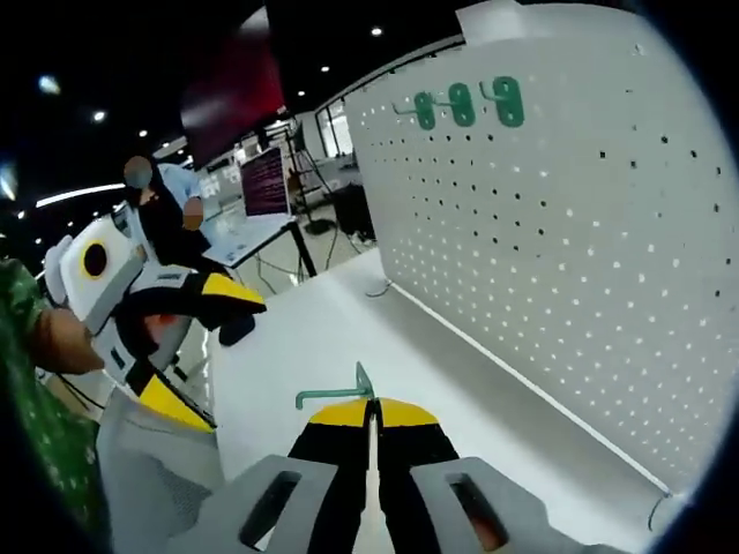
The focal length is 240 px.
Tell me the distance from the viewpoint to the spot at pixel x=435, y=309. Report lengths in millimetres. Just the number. 399
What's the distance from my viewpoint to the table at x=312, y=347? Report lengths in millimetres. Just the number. 412
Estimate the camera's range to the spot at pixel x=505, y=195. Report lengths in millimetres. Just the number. 189
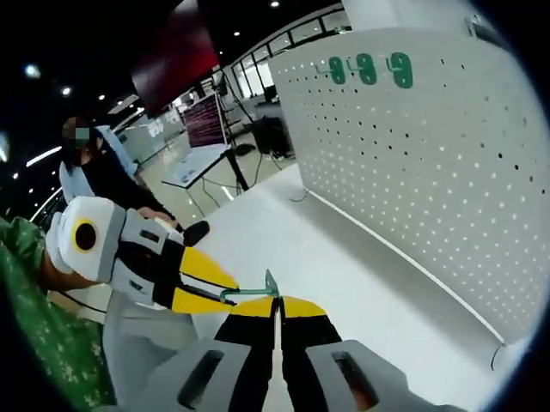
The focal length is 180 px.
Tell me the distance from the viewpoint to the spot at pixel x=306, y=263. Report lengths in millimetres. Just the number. 355
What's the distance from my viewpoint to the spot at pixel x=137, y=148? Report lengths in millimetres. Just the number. 4381
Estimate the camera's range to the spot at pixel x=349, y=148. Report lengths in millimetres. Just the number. 283
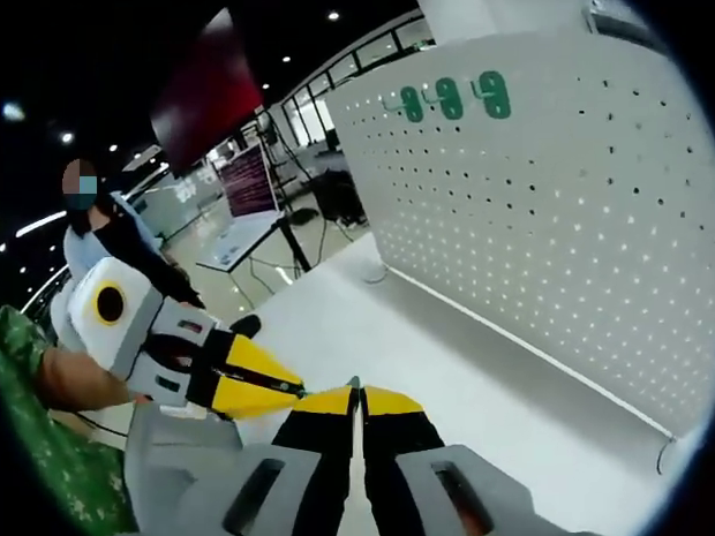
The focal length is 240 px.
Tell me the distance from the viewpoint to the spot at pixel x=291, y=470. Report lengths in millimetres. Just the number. 44
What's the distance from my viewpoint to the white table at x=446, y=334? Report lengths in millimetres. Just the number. 352
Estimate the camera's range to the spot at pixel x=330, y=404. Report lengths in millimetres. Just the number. 83
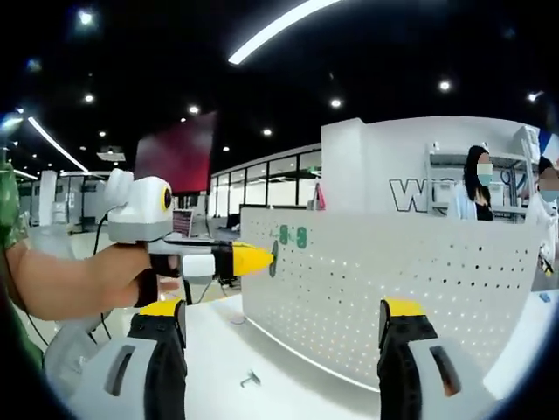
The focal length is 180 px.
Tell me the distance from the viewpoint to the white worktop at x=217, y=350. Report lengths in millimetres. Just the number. 375
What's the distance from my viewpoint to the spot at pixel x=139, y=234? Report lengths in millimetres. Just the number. 131
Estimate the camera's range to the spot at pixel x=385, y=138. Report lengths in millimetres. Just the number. 2322
